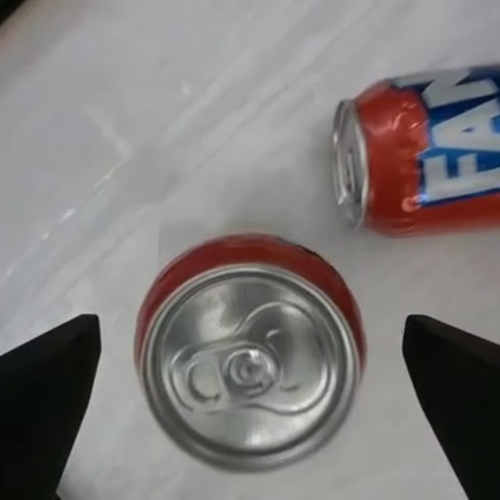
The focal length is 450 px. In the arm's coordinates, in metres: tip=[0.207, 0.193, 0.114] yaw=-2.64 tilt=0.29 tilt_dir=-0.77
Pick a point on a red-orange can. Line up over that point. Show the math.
Red-orange can: at (250, 349)
Where the gripper would land: (248, 332)
Gap right in the picture: about 0.001 m
Gap up in the picture: about -0.005 m
Picture right, in the arm's axes = (cos(yaw), sin(yaw)) = (cos(-2.64), sin(-2.64)) = (-0.877, -0.481)
Picture up, in the arm's axes = (-sin(yaw), cos(yaw)) = (0.481, -0.877)
Move = gap right * picture right + gap up * picture up = 0.001 * (-0.877, -0.481) + (-0.005) * (0.481, -0.877) = (-0.003, 0.004) m
New position = tip + move = (0.207, 0.193) + (-0.003, 0.004) = (0.204, 0.197) m
Distance to move = sqrt((-0.003)^2 + 0.004^2) = 0.005 m
Lined up to begin with (within 0.02 m)? 0.005 < 0.02, so yes
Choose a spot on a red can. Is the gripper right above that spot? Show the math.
Red can: at (488, 146)
Where the gripper would land: (248, 332)
Gap right in the picture: about 0.082 m
Gap up in the picture: about 0.052 m
Picture right, in the arm's axes = (cos(yaw), sin(yaw)) = (cos(-2.64), sin(-2.64)) = (-0.877, -0.481)
Picture up, in the arm's axes = (-sin(yaw), cos(yaw)) = (0.481, -0.877)
Move = gap right * picture right + gap up * picture up = 0.082 * (-0.877, -0.481) + 0.052 * (0.481, -0.877) = (-0.047, -0.085) m
New position = tip + move = (0.207, 0.193) + (-0.047, -0.085) = (0.160, 0.108) m
Distance to move = sqrt((-0.047)^2 + (-0.085)^2) = 0.097 m
Lined up (within 0.02 m)? 0.097 >= 0.02, so no
